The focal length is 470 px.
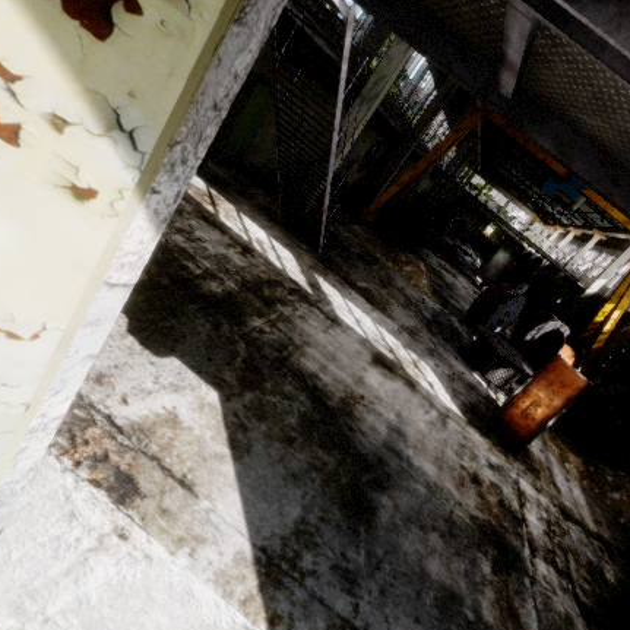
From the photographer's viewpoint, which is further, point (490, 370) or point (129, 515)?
point (490, 370)

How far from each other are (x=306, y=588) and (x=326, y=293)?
713 cm

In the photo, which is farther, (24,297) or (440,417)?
(440,417)

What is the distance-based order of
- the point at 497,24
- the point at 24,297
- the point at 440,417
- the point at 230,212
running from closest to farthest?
the point at 24,297, the point at 497,24, the point at 440,417, the point at 230,212

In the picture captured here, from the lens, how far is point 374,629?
12.7 ft

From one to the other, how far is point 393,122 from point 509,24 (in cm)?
1706

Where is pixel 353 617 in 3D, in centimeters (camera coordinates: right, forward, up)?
(34, 386, -264)

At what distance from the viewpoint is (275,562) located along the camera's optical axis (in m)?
3.90

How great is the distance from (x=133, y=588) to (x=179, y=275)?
4.68 metres

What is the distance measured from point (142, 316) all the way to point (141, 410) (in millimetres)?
1562

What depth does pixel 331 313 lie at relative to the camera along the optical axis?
9.54 metres

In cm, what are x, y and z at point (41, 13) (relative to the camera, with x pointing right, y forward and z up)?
(-65, 124, 71)

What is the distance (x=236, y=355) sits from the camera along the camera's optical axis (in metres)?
6.20

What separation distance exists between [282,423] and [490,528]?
11.5 feet

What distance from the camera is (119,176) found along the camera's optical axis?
1.55 metres

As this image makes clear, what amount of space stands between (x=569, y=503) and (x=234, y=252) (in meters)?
8.36

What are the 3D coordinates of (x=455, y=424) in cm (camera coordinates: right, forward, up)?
(273, 870, -215)

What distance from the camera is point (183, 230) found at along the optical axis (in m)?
8.53

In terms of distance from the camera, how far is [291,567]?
12.9ft

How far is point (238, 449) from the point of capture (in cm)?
479

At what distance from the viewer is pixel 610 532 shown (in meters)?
8.92

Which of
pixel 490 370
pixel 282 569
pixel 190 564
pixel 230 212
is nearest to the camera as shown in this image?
pixel 190 564

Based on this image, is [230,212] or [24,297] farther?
[230,212]
